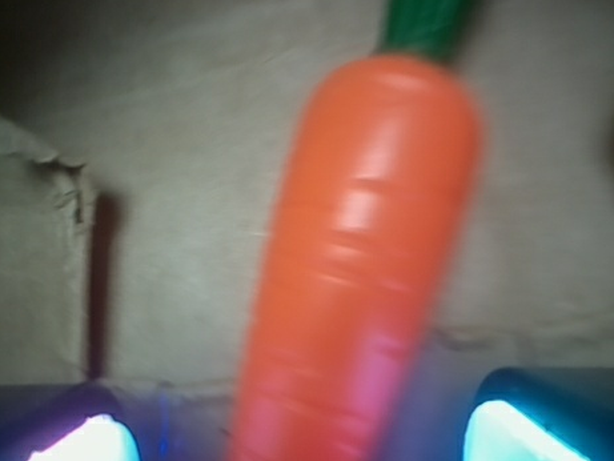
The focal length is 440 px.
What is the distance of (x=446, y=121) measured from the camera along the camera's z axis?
0.209ft

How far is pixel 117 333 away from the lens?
0.076m

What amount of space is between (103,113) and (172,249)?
31mm

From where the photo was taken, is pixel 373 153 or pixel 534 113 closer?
pixel 373 153

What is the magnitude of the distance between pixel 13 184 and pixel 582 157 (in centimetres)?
10.6

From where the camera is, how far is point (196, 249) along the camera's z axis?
0.259 ft

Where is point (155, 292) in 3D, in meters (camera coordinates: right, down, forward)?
(-0.027, 0.011, 0.078)

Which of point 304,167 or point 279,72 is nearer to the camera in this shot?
point 304,167

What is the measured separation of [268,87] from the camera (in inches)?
3.33

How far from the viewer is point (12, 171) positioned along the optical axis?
8.0 cm

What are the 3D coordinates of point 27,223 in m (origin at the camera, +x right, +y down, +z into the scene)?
(-0.053, -0.002, 0.078)

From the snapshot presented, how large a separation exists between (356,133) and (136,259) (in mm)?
45

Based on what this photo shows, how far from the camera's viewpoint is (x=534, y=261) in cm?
7.8

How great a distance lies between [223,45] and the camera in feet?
0.283

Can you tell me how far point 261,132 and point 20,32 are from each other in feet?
0.183

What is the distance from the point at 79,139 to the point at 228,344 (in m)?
0.050

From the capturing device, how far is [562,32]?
86 mm

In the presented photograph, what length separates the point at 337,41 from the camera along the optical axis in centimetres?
8.6

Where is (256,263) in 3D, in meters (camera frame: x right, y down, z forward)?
(-0.009, 0.006, 0.078)

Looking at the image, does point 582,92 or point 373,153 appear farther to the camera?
point 582,92

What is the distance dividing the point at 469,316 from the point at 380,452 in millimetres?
28
